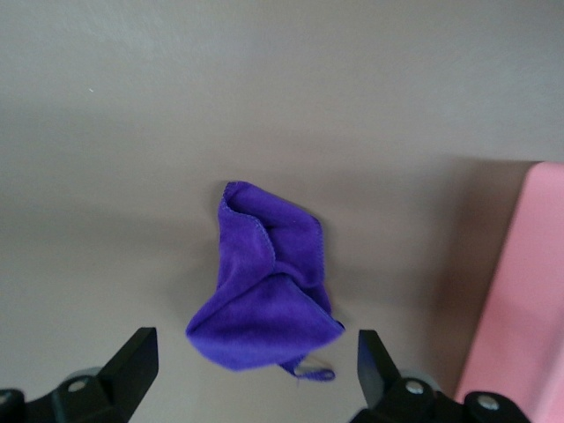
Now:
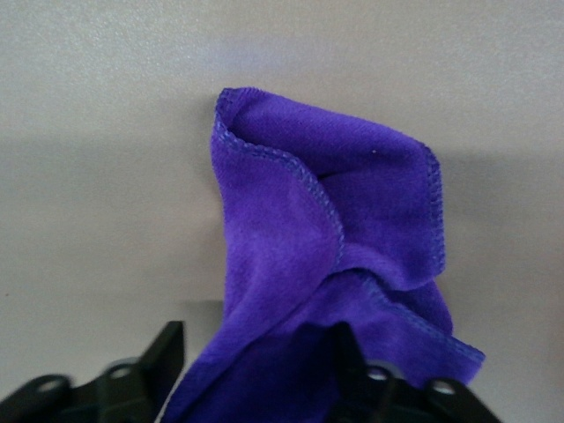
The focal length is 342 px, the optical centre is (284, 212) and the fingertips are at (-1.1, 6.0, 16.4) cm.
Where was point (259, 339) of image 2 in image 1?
[232, 300]
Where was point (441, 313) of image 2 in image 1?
[324, 301]
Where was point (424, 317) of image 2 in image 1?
[316, 301]
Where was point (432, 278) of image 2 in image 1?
[319, 283]
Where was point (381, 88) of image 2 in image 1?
[305, 187]
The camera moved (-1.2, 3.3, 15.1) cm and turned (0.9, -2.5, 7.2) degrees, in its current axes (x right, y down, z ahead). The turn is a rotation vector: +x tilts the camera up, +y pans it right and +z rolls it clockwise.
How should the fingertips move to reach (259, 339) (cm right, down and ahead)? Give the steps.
Match in image 1: (232, 300)
Lens distortion: small
Corrected for the turn = (232, 300) rotated by (-0.9, 2.5, -7.2) degrees = (259, 310)
Disparity in y = 310 − 339 = -29 px
Pixels from centre = 310 − 212 = 98 px
Depth = (focal length × move down − pixels from centre × move ahead) ÷ disparity = (342 × 3.3 − 98 × 15.1) ÷ (-29) = (1128.6 − 1479.8) ÷ (-29) = -351.2 ÷ (-29) = 12.1 cm
Right of the camera = (x − centre x) × depth ÷ focal length = (259 − 284) × 12.1 ÷ 342 = -0.9 cm
Down from the camera = (y − centre y) × depth ÷ focal length = (339 − 212) × 12.1 ÷ 342 = 4.5 cm
Offset = (right, down, depth) − fingertips = (-0.9, 4.5, 12.1) − (-1.1, 6.0, 16.4) = (0.2, -1.5, -4.3) cm
Between the fingers? no
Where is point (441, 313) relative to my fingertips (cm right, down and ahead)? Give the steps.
Match in image 1: (324, 301)
Lens distortion: small
Corrected for the turn = (324, 301) rotated by (-0.9, 2.5, -7.2) degrees = (351, 301)
Disparity in x = 351 − 441 = -90 px
Pixels from centre = 351 − 284 = 67 px
Depth = (focal length × move right − pixels from centre × move ahead) ÷ disparity = (342 × (-1.2) − 67 × 15.1) ÷ (-90) = (-410.4 − 1011.7) ÷ (-90) = -1422.1 ÷ (-90) = 15.8 cm
Right of the camera = (x − centre x) × depth ÷ focal length = (441 − 284) × 15.8 ÷ 342 = 7.3 cm
Down from the camera = (y − centre y) × depth ÷ focal length = (313 − 212) × 15.8 ÷ 342 = 4.7 cm
Offset = (right, down, depth) − fingertips = (7.3, 4.7, 15.8) − (-1.1, 6.0, 16.4) = (8.4, -1.3, -0.6) cm
Between the fingers? no
